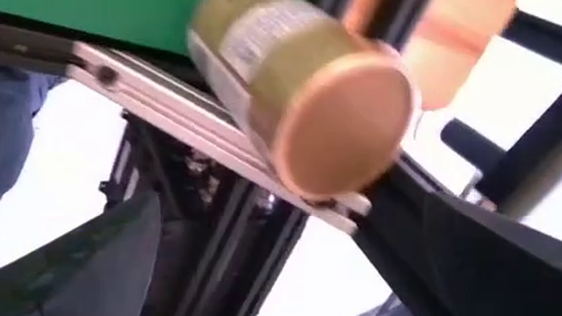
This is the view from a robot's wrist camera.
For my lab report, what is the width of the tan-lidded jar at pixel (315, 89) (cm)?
5.8 cm

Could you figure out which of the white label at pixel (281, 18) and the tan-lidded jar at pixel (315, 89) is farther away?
The white label

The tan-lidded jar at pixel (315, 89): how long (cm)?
11.5 cm

